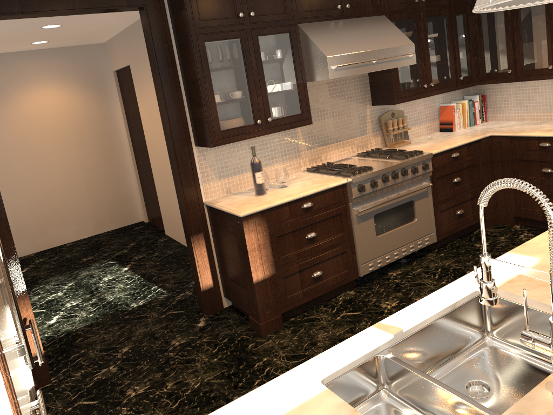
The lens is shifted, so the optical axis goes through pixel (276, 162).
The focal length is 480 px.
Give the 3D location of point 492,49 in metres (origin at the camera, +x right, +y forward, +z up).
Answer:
(2.12, 4.69, 1.11)

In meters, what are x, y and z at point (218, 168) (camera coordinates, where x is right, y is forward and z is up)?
(-0.45, 3.76, -0.05)

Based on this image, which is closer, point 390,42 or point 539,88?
point 390,42

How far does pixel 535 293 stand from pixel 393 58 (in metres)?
2.59

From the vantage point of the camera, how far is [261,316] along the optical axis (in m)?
3.33

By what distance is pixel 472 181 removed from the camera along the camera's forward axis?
4.49 m

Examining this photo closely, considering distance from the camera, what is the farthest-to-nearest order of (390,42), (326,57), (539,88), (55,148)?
(55,148), (539,88), (390,42), (326,57)

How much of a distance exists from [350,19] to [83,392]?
336cm

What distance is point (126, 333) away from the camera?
371 centimetres

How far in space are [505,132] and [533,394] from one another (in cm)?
374

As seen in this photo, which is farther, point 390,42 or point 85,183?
point 85,183

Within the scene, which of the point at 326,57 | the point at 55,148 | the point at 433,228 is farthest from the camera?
the point at 55,148

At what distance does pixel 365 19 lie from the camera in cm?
402

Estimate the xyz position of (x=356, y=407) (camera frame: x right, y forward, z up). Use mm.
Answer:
(238, 1426, -731)

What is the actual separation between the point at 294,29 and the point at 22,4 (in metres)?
1.86

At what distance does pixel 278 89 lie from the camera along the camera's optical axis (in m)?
3.66

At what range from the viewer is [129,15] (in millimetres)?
4836

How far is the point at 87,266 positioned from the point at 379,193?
3.53 m

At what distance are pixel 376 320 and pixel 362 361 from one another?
1989 mm

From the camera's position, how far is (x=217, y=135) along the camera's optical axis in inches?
134

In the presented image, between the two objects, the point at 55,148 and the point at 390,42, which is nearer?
the point at 390,42

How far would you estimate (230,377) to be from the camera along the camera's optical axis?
9.63 ft

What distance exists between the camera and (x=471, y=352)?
169 cm
